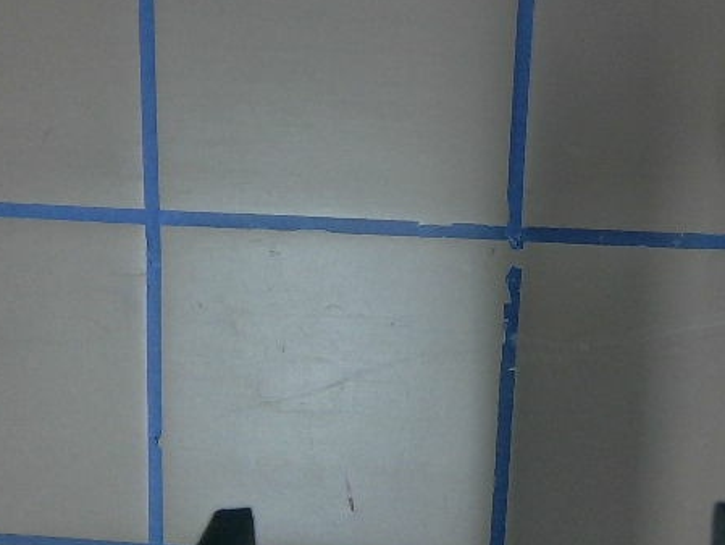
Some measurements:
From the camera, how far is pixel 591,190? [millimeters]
468 millimeters
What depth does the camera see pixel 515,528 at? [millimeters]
517 millimeters
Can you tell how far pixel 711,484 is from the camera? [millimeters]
494 millimeters
